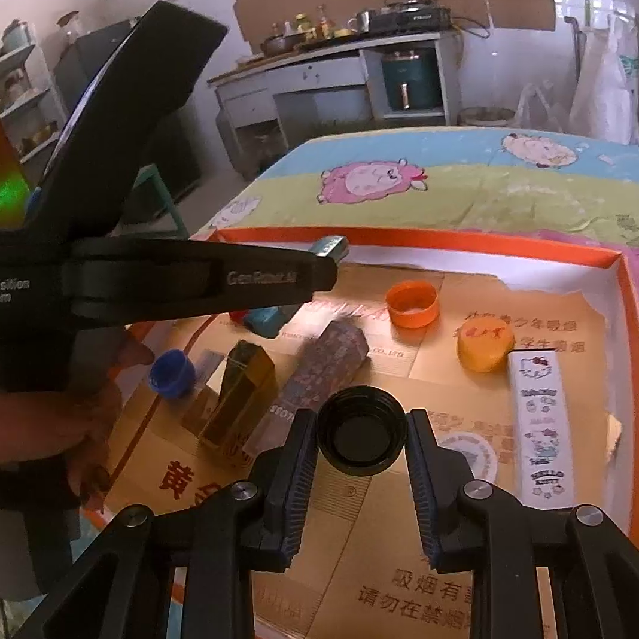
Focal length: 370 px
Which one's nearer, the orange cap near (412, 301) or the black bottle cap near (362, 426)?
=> the black bottle cap
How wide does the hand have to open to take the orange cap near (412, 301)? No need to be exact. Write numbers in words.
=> three centimetres
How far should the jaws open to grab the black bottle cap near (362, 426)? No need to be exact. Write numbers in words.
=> three centimetres
